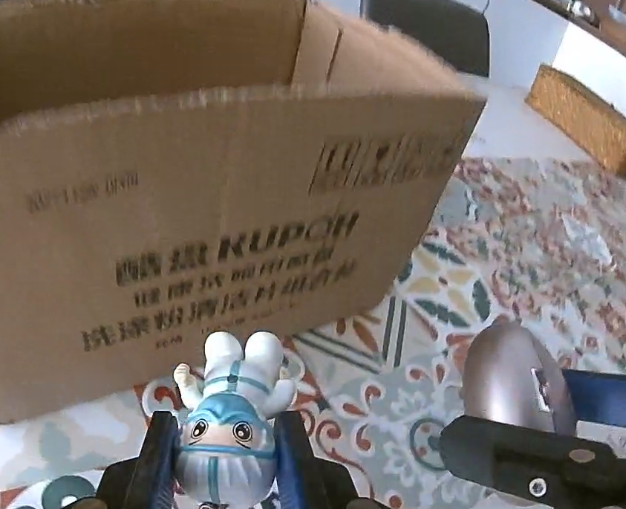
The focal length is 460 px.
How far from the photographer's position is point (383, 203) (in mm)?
205

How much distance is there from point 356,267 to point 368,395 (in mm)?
70

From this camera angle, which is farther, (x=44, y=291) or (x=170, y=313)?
(x=170, y=313)

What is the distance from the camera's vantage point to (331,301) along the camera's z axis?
24.7 cm

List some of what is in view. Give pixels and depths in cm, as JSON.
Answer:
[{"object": "woven basket", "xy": [587, 121], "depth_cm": 73.6}, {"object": "open brown cardboard box", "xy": [171, 177], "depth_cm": 12.9}]

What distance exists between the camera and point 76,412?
0.185 m

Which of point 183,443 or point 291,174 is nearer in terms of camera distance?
point 183,443

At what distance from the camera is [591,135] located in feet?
2.417

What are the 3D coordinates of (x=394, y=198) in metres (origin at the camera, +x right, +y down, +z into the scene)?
(0.038, -0.026, 0.206)

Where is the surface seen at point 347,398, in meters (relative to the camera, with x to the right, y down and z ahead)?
(0.020, 0.076, 0.236)

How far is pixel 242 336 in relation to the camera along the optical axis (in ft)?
0.726

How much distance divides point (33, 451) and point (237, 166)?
0.156m

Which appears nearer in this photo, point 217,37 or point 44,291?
point 44,291

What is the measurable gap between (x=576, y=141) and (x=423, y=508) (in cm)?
81.7

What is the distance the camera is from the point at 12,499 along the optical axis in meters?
0.144

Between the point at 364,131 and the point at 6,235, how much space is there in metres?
0.125

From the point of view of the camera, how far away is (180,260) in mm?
157

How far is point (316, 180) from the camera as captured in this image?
168mm
